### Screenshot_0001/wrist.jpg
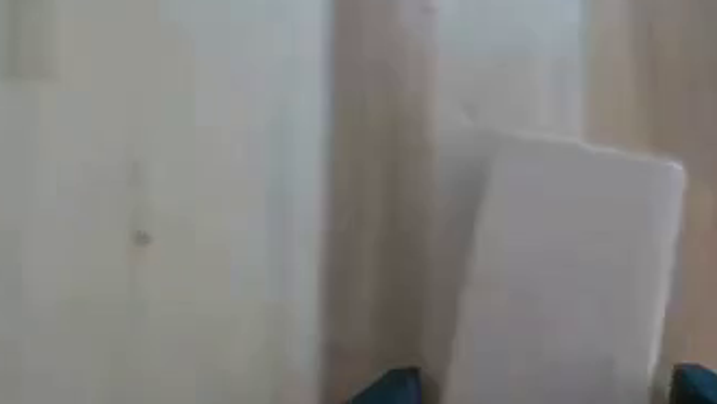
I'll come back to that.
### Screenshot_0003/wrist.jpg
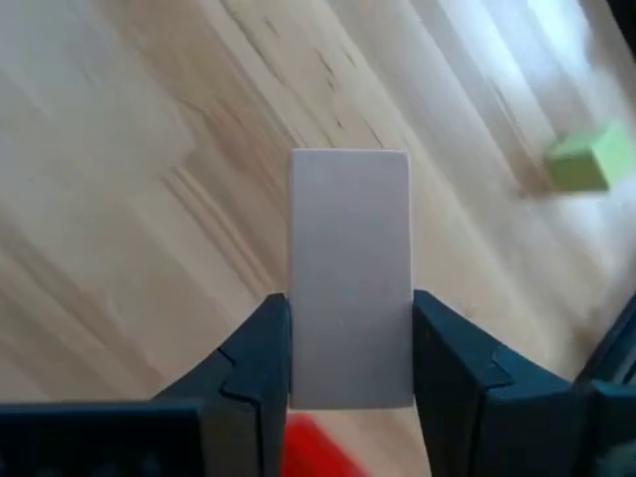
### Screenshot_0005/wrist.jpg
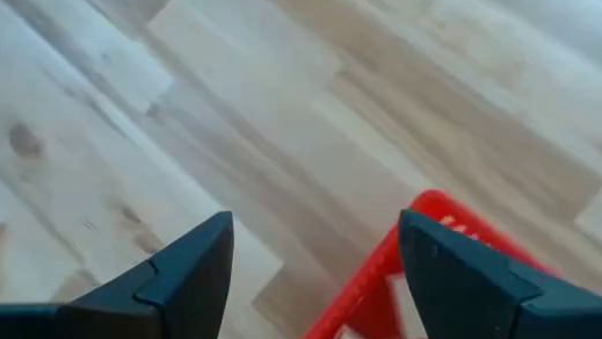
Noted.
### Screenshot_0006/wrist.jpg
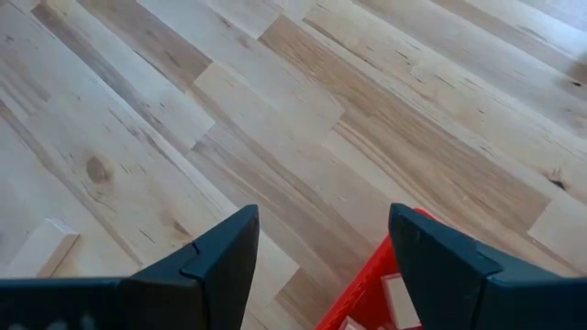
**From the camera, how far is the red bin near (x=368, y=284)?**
I'd estimate 0.194 m.

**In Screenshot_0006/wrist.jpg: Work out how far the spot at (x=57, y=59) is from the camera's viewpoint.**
It's 0.324 m away.

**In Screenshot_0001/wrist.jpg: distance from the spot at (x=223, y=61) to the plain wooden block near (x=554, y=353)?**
Roughly 0.075 m in a straight line.

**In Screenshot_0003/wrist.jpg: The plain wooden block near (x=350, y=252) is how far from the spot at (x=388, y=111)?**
About 0.144 m apart.

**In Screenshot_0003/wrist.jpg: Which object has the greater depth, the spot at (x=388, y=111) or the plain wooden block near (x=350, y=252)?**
It would be the spot at (x=388, y=111).

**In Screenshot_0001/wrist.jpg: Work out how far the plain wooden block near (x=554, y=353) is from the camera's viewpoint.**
Around 0.104 m.

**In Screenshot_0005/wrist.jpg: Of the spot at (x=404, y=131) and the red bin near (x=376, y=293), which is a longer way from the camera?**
The spot at (x=404, y=131), by depth.

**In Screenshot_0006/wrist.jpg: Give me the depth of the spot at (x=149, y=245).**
0.256 m, roughly.

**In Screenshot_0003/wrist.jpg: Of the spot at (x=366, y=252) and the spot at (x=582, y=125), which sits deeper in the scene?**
The spot at (x=582, y=125), I'd say.

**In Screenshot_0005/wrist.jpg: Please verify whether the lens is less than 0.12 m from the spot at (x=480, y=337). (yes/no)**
Yes

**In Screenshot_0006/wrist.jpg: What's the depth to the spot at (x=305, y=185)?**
0.253 m or so.

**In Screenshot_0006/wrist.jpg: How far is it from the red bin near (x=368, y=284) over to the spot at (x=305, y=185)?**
approx 0.093 m

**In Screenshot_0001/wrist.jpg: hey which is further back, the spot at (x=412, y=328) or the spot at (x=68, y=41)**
Farther: the spot at (x=68, y=41)

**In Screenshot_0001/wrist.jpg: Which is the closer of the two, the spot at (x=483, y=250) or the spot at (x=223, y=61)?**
The spot at (x=483, y=250), I think.

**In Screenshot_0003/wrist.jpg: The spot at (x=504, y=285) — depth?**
0.257 m from the camera.

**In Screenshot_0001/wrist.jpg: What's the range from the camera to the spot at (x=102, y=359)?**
Somewhere near 0.121 m.

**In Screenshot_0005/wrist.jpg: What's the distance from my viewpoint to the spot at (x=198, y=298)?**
About 0.077 m from the camera.

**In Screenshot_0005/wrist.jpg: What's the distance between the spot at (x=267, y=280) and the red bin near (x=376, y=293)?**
approx 0.073 m

